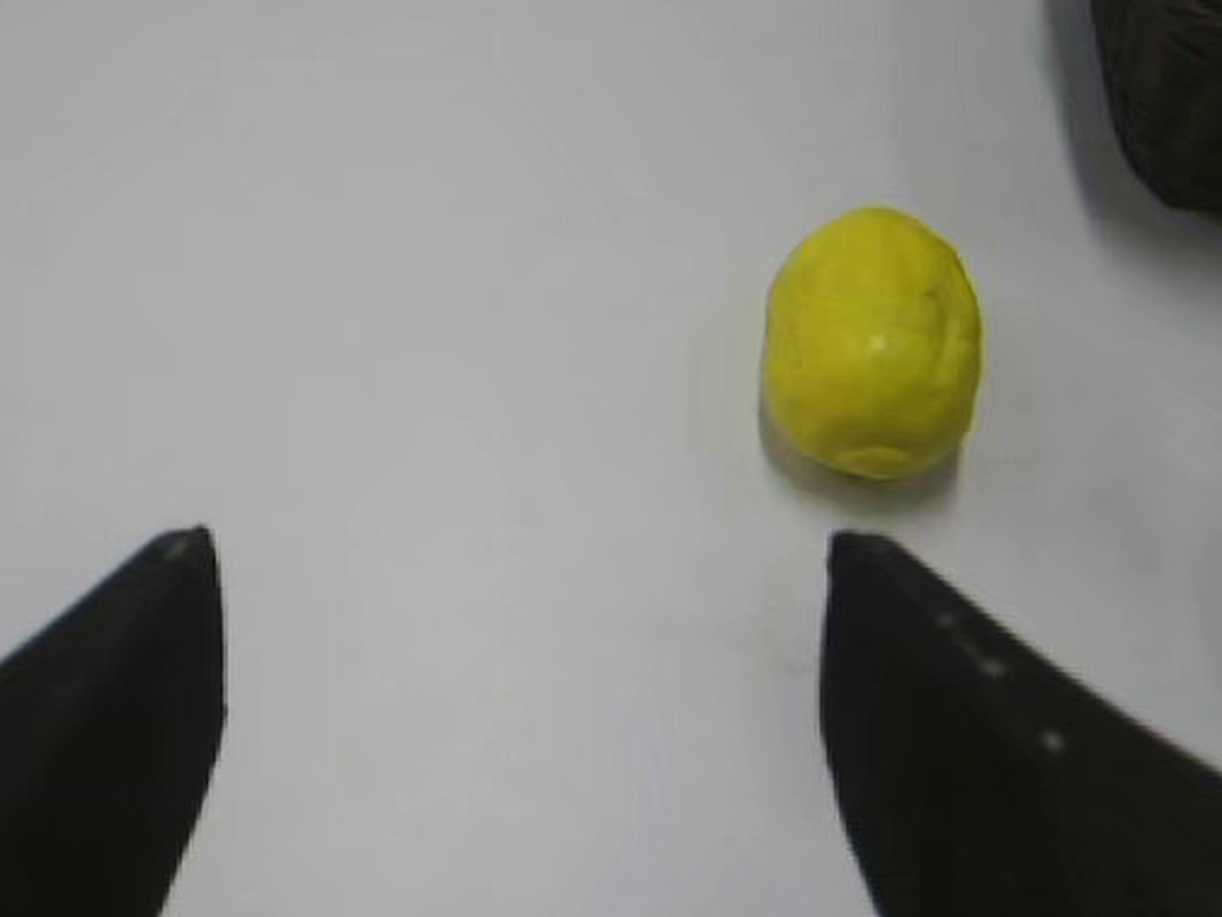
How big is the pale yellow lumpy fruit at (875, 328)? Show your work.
True size ≈ 8.5 cm
Opposite edges: (864, 478), (885, 208)
Size in the image = √((885 − 864)² + (478 − 208)²) = 271 px
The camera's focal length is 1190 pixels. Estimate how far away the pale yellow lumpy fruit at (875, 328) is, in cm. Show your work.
Distance = focal length × true size / size in the image = 1190 × 8.5 / 271 = 37.3 cm
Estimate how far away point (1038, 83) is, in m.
0.486
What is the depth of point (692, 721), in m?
0.341
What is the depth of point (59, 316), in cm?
44.7
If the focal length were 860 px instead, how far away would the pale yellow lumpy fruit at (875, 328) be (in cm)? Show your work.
Distance = focal length × true size / size in the image = 860 × 8.5 / 271 = 27.0 cm
